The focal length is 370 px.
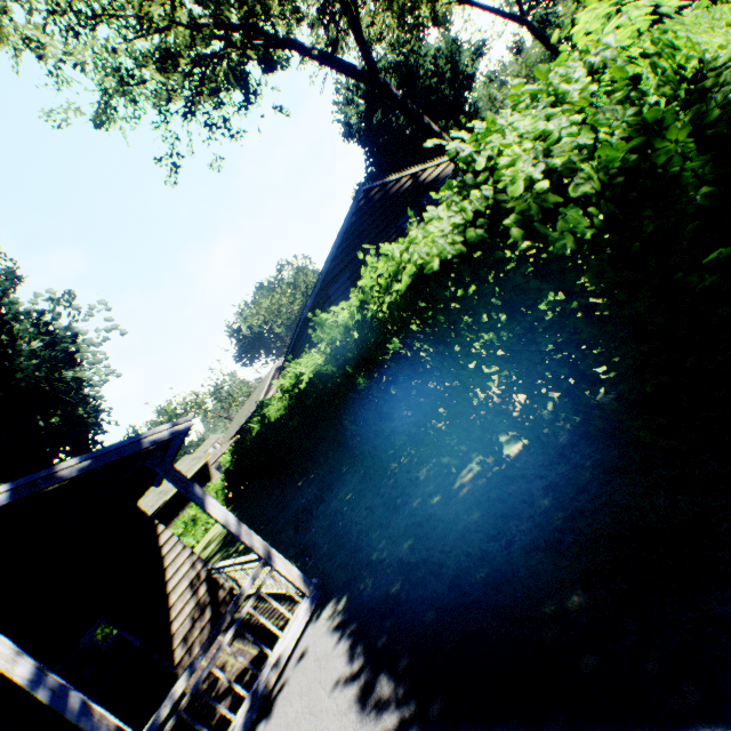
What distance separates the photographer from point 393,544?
555 cm

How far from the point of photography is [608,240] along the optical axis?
2.14 metres

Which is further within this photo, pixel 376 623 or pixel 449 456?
pixel 449 456

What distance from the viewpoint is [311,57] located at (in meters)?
15.3

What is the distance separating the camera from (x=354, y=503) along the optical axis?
8.12 meters

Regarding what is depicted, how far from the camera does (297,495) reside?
13.3m

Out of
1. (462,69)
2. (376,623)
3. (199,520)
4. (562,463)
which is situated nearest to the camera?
(562,463)

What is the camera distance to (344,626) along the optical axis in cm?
499

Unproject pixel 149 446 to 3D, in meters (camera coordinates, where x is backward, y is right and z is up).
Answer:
(-5.32, -3.15, -1.17)

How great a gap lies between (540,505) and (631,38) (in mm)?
3979

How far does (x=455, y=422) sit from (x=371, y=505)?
3.51 m

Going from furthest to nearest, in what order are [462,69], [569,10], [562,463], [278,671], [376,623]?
[462,69], [569,10], [278,671], [376,623], [562,463]

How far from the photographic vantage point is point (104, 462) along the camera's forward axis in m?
4.96

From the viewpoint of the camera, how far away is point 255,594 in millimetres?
5672

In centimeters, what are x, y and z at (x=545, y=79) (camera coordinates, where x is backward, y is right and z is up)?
(-203, 100, 159)

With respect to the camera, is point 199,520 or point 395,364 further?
point 199,520

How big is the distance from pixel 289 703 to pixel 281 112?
19999 mm

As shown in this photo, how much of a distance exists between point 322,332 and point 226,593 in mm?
8231

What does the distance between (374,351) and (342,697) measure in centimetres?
385

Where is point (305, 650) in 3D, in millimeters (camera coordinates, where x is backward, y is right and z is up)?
(-5309, -871, -4139)

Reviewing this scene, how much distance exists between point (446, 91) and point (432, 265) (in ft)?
241

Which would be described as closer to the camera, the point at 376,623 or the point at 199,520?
the point at 376,623

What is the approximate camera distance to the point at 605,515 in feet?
10.4
